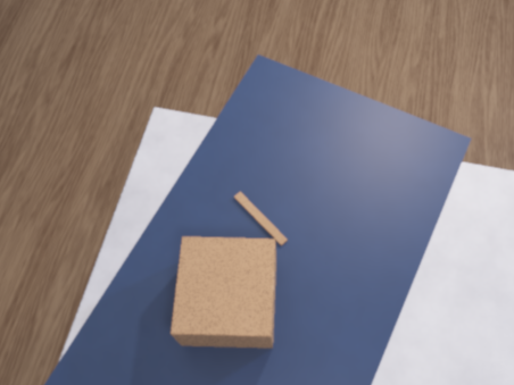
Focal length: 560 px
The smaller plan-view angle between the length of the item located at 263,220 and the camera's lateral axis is 49 deg.
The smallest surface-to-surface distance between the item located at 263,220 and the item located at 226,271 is 1.7 cm.
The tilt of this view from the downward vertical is 26 deg.
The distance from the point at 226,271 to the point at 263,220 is 11.5 cm.
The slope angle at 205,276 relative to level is 0 deg.
